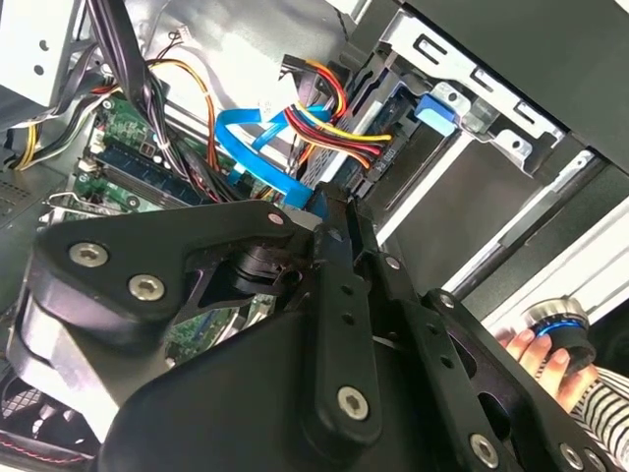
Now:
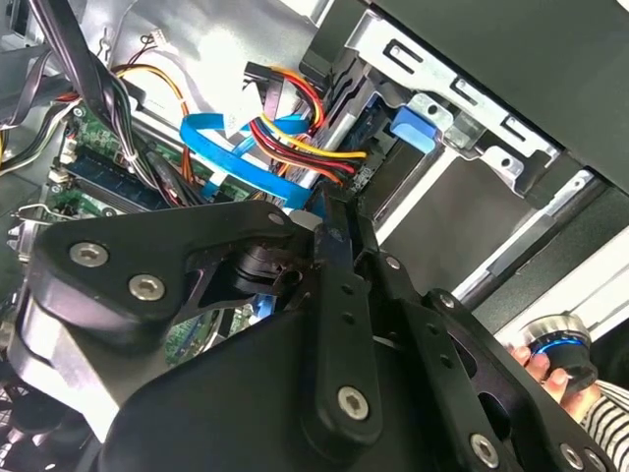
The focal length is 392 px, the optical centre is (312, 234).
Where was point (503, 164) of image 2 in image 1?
[514, 146]
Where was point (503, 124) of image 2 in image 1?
[515, 109]
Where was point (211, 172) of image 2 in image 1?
[234, 162]
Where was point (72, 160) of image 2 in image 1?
[101, 150]
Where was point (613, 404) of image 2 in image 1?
[609, 390]
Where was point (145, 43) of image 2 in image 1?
[173, 39]
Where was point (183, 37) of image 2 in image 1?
[207, 34]
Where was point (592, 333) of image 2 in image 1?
[590, 316]
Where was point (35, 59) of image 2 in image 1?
[80, 53]
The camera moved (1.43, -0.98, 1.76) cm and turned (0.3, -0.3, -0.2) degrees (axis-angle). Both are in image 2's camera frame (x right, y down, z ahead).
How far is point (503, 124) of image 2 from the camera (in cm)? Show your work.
Same point in image 1: (515, 109)
Lens distortion: small
Without the rotation = (515, 109) rotated by (-0.3, 0.3, 0.2) degrees = (518, 112)
Disparity in x = 518 − 503 = 15 px
Pixels from centre = 518 − 312 = 206 px
Depth = (focal length × move right − pixels from centre × move ahead) / disparity = (392 × 1.43 − 206 × 1.76) / 15 = (560.56 − 362.56) / 15 = 198 / 15 = 13.2 cm
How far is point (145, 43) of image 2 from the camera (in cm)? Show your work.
Same point in image 1: (173, 39)
Lens distortion: small
Without the rotation = (173, 39) rotated by (-0.3, 0.3, 0.2) degrees = (176, 41)
Disparity in x = 176 − 145 = 31 px
Pixels from centre = 176 − 312 = -136 px
Depth = (focal length × move right − pixels from centre × move ahead) / disparity = (392 × 1.43 − (-136) × 1.76) / 31 = (560.56 − (-239.36)) / 31 = 799.92 / 31 = 25.8 cm
